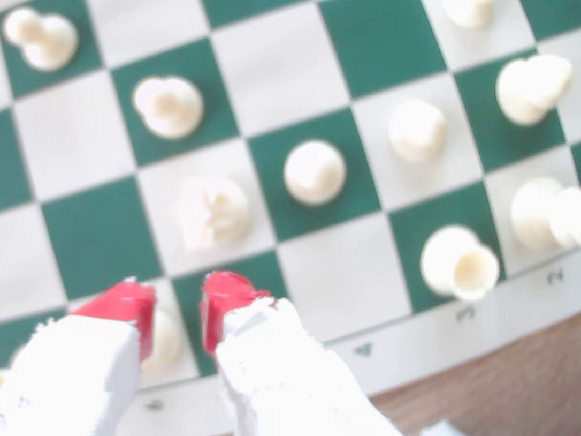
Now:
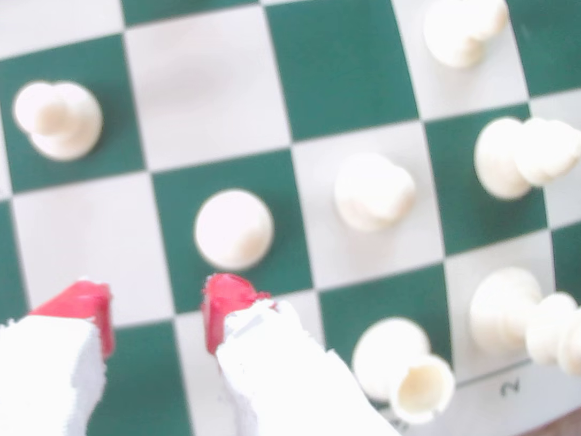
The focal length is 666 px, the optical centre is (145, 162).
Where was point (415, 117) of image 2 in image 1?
[445, 69]
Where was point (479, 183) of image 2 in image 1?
[503, 114]
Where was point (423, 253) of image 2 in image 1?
[466, 173]
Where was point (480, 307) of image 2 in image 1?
[518, 212]
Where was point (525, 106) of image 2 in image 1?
[533, 49]
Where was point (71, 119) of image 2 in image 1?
[179, 104]
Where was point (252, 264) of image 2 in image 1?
[332, 197]
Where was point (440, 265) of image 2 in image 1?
[480, 182]
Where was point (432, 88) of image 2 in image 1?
[455, 45]
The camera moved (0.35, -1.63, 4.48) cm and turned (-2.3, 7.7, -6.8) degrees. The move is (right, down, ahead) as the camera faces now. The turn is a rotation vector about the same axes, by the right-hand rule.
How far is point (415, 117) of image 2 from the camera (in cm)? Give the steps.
In image 1: (445, 69)
Lens distortion: too large to triangulate
Depth ≈ 16.1 cm
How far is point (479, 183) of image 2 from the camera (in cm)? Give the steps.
In image 1: (503, 114)
Lens distortion: too large to triangulate
Depth ≈ 15.8 cm
